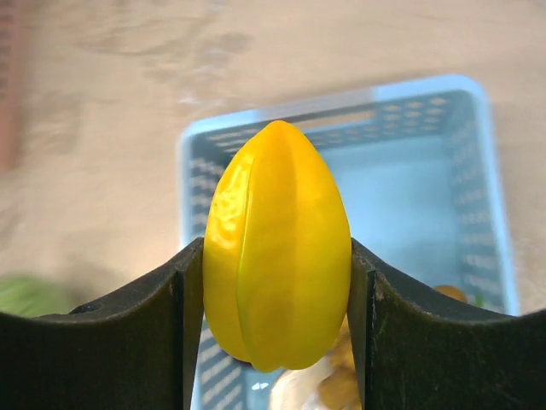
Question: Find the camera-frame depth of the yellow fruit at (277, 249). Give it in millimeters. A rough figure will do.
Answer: approximately 118 millimeters

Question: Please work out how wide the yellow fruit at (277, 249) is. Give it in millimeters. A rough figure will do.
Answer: approximately 56 millimeters

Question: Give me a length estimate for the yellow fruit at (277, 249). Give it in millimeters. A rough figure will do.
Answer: approximately 96 millimeters

